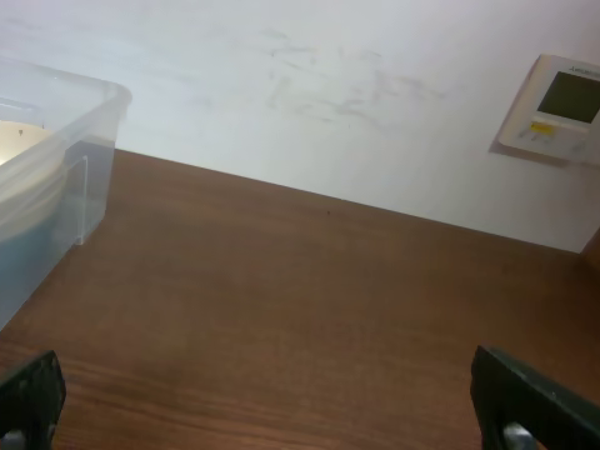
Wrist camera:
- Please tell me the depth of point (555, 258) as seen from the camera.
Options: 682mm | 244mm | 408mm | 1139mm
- 682mm
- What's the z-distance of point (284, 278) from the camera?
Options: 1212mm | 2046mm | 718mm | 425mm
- 425mm
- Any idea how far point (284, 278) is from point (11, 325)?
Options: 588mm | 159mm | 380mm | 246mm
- 246mm
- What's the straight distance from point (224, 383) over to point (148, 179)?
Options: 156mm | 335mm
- 335mm
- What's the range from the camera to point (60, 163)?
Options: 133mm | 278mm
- 278mm
